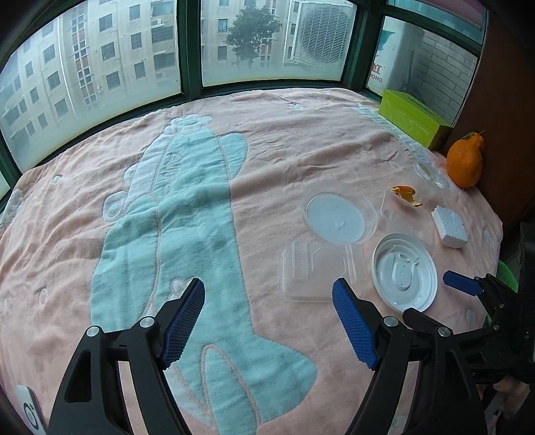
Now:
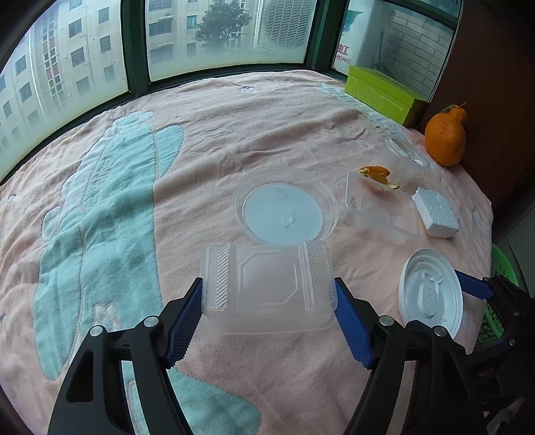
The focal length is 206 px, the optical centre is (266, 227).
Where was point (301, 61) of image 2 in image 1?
[338, 79]
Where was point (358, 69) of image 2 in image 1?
[391, 93]
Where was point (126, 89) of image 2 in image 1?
[179, 91]
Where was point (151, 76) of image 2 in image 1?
[203, 82]
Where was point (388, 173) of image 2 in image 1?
[414, 192]
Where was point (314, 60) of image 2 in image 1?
[350, 79]
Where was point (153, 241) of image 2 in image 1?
[233, 229]
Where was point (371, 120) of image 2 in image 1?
[401, 143]
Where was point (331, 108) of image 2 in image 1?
[368, 131]
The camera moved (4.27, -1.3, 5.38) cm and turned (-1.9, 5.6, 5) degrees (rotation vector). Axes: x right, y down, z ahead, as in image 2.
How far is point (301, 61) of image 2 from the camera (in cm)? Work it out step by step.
Same point in image 1: (338, 79)
Lens distortion: too large to triangulate
Estimated depth: about 58.0 cm
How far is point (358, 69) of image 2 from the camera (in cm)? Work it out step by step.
Same point in image 1: (391, 93)
Lens distortion: too large to triangulate
Estimated depth: about 38.3 cm
